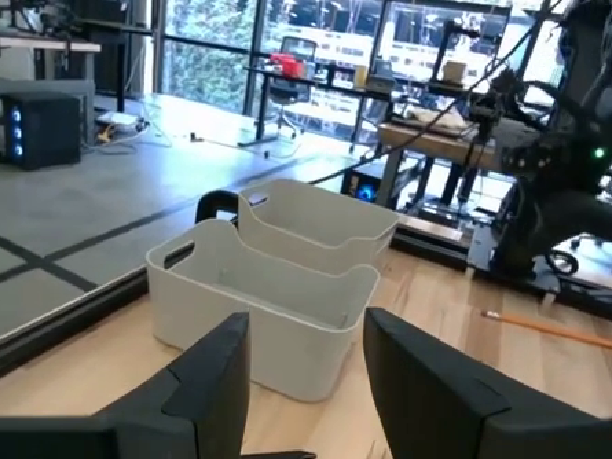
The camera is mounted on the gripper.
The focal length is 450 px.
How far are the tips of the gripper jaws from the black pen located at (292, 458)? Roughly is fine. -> roughly 9 inches
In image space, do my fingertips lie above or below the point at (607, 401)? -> above
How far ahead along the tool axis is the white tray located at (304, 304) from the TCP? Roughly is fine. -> roughly 13 inches
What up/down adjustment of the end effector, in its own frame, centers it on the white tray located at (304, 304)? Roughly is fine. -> down by 7 inches
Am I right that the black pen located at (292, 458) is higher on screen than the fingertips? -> no
